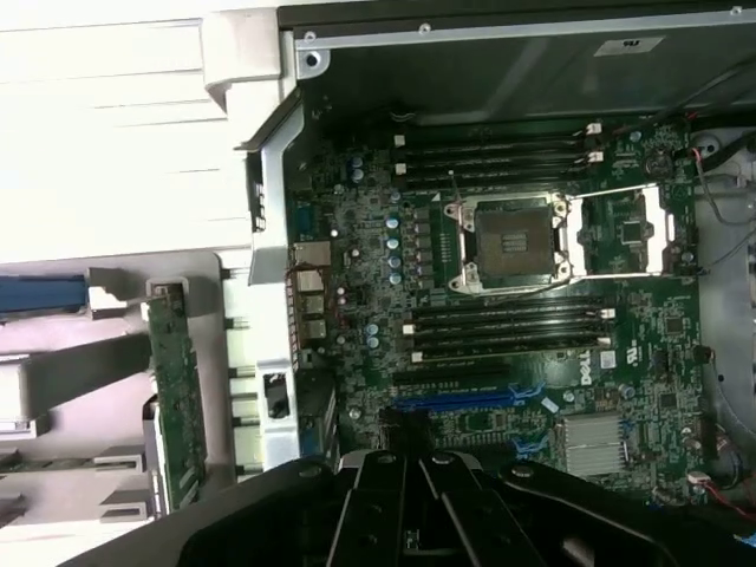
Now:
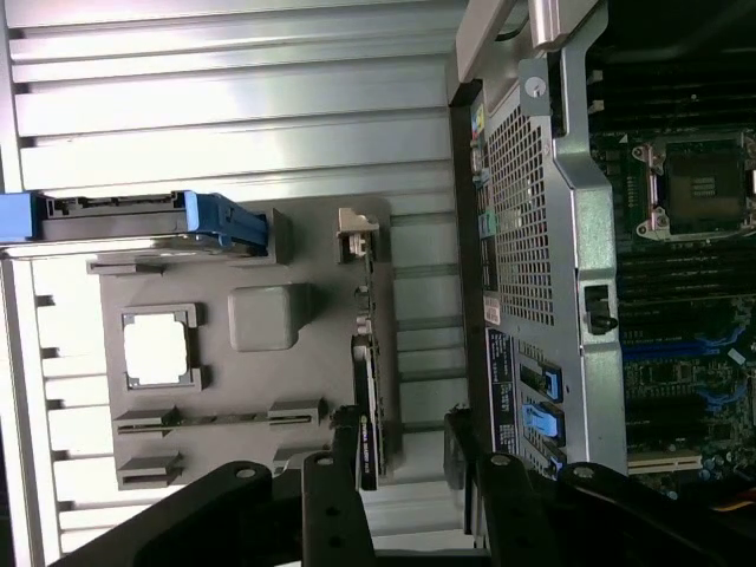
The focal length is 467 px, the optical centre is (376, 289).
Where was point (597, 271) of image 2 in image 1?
[274, 360]
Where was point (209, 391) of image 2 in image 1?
[49, 436]
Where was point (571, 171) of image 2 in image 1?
[259, 267]
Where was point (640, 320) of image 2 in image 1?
[454, 371]
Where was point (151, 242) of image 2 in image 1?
out of view
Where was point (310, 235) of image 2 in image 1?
[144, 288]
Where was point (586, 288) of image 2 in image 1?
[265, 376]
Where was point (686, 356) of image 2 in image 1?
[500, 405]
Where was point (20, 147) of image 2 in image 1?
out of view
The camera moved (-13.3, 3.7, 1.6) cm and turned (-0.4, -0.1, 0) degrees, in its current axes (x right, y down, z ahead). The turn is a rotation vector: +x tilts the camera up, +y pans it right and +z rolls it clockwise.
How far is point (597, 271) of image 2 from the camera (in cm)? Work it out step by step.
In image 1: (274, 360)
Lens distortion: small
Without the rotation = (274, 360) rotated by (0.4, 0.1, 0) degrees = (275, 357)
Disparity in x = 275 - 597 = -322 px
Pixels from centre = 275 - 376 = -101 px
Depth = (focal length * move right - pixels from centre * move ahead) / disparity = (467 * (-13.3) - (-101) * 1.6) / (-322) = (-6211.1 - (-161.6)) / (-322) = -6049.5 / (-322) = 18.8 cm
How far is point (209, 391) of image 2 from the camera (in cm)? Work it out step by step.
In image 1: (49, 436)
Lens distortion: small
Without the rotation = (49, 436) rotated by (0.4, 0.1, 0) degrees = (51, 432)
Disparity in x = 51 - 209 = -158 px
Pixels from centre = 51 - 376 = -325 px
Depth = (focal length * move right - pixels from centre * move ahead) / disparity = (467 * (-13.3) - (-325) * 1.6) / (-158) = (-6211.1 - (-520)) / (-158) = -5691.1 / (-158) = 36.0 cm
